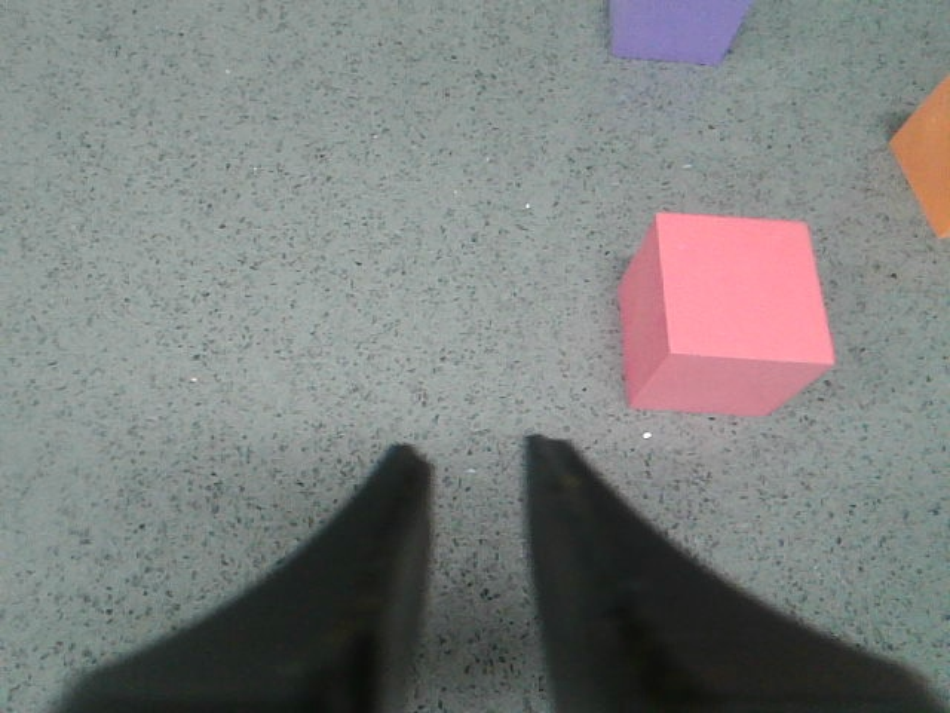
Prompt: To help someone find the purple block at (671, 30), should I tell them to look left of the orange block at (922, 141) in the image?
Response: Yes.

Prompt: If the arm slides the orange block at (922, 141) to the left in the image, does that move it away from or toward the purple block at (671, 30)?
Response: Toward.

Prompt: Working up from the photo's lower edge, would the orange block at (922, 141) be met later than the purple block at (671, 30)?
Response: No.

Prompt: Which half, top or bottom, does the red block at (728, 334) occupy after the frame is given a three-quarter turn clockwise?
Response: Top.

Prompt: With y measured downward from the top of the image, whose center has the higher y number, the red block at (728, 334) or the purple block at (671, 30)?
Response: The red block.

